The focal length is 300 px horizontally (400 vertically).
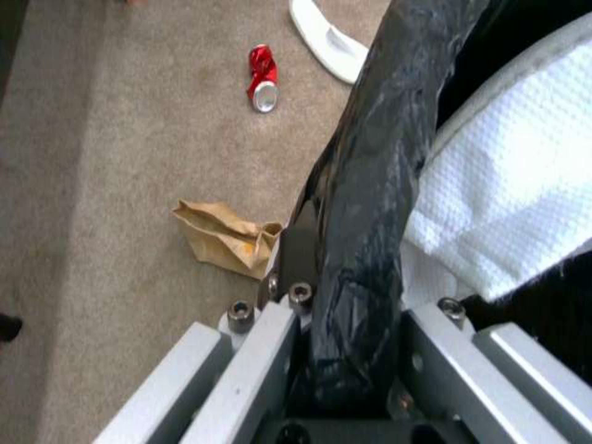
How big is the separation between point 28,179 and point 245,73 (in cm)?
44.5

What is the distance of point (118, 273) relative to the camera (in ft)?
1.626

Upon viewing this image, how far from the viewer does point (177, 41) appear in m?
0.704

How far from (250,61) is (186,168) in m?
0.229

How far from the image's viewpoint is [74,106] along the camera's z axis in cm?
61.3

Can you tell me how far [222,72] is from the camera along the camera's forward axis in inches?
26.73

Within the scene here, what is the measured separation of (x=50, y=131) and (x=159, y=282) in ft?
1.126

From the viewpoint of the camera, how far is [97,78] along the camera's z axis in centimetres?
64.6

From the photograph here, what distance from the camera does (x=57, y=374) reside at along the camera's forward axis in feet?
1.425

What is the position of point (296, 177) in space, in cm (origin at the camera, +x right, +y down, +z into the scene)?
(0.3, -6.4, 58.7)

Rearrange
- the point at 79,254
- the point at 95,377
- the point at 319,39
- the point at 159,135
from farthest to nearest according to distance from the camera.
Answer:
the point at 319,39, the point at 159,135, the point at 79,254, the point at 95,377

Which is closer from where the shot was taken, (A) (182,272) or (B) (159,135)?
(A) (182,272)

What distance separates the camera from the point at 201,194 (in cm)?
56.1

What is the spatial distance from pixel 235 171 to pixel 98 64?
378mm

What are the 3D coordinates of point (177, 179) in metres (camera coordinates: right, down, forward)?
(-0.222, -0.059, 0.569)

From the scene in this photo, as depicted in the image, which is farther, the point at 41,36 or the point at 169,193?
the point at 41,36

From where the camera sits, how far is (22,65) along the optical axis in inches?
25.33

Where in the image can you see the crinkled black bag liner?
(369,185)
